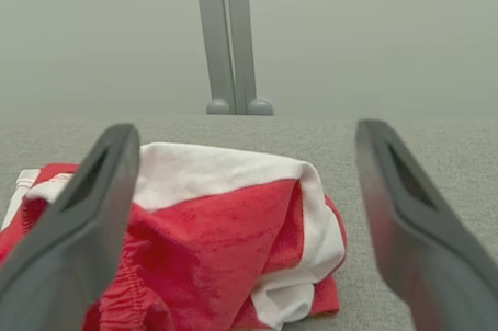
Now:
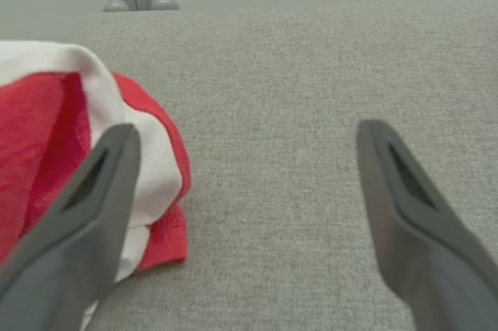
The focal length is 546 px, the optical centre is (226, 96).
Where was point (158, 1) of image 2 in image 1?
[255, 103]
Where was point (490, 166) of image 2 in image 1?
out of view
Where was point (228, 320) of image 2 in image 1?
out of view
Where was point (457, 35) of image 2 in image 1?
out of view
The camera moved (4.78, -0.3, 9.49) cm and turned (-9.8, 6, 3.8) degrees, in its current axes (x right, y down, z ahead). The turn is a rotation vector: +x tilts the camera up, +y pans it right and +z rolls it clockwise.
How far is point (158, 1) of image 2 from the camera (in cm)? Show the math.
Match in image 1: (255, 103)
Lens distortion: small
With the camera's turn undone = (255, 103) rotated by (9.8, -6, -3.8) degrees = (195, 9)
Parallax in x = 195 − 158 = 37 px
Pixels from centre = 195 − 226 = -31 px
Depth = (focal length × move right − pixels from centre × move ahead) / parallax = (546 × 4.78 − (-31) × 9.49) / 37 = (2609.88 − (-294.19)) / 37 = 2904.07 / 37 = 78.5 cm
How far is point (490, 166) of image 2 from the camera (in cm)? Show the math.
Match in image 1: out of view, so can't triangulate
Depth by eye ≈ 23.5 cm
